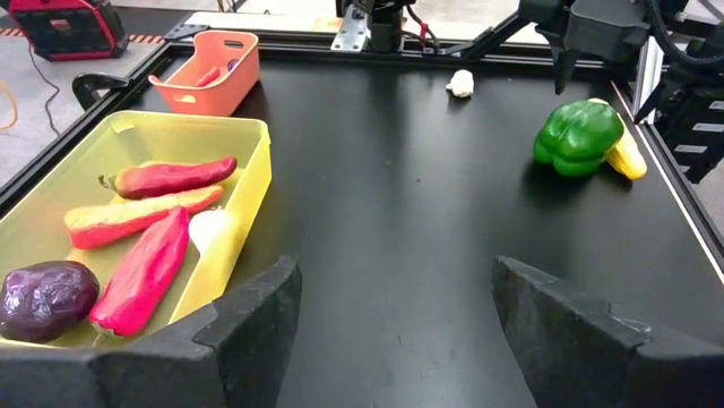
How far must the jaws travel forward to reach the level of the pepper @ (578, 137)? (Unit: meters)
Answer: ~0.289 m
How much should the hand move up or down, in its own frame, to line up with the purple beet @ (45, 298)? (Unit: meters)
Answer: 0.102 m down
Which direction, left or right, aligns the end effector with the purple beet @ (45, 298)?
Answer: left
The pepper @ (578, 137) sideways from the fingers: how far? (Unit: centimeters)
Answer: 21.3 cm right
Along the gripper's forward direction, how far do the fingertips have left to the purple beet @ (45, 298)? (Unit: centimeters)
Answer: ~13.5 cm
